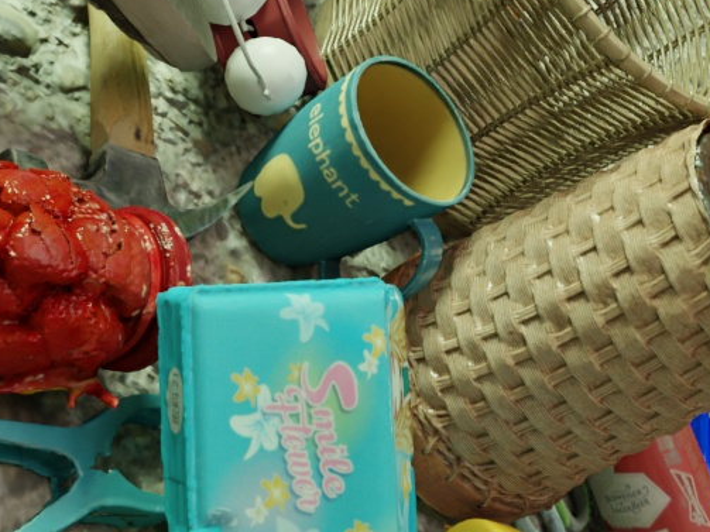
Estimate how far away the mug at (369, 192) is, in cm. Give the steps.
Opposite edges: (391, 56), (301, 266)
Real span ≈ 11.5 cm
Span in the image = √((391 − 301)² + (266 − 56)²) = 228 px
Focal length ≈ 1300 px
Distance from the camera = focal length × real span ÷ span in the image = 1300 × 11.5 ÷ 228 = 65.6 cm
